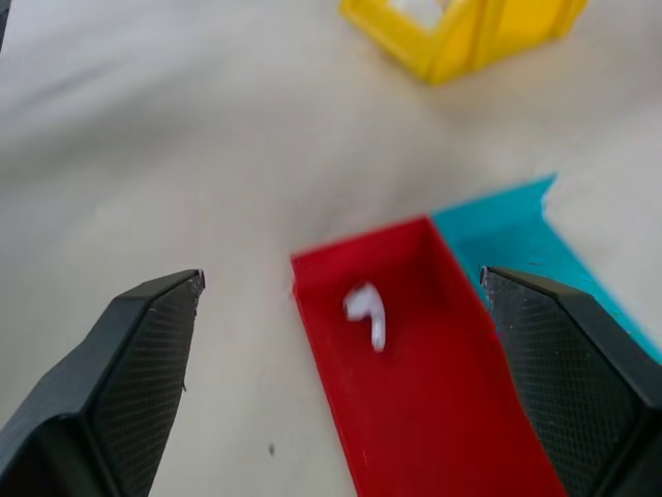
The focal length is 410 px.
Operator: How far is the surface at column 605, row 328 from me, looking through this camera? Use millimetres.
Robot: It's roughly 67 millimetres from the lens.
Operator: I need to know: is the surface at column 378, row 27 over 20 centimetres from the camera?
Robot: yes
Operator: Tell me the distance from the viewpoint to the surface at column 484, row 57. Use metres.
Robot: Depth: 0.32 metres.
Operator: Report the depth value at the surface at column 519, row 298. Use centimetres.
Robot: Maybe 9 centimetres.
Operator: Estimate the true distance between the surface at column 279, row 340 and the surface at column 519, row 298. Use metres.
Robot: The distance is about 0.14 metres.
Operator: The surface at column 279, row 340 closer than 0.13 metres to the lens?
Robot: no
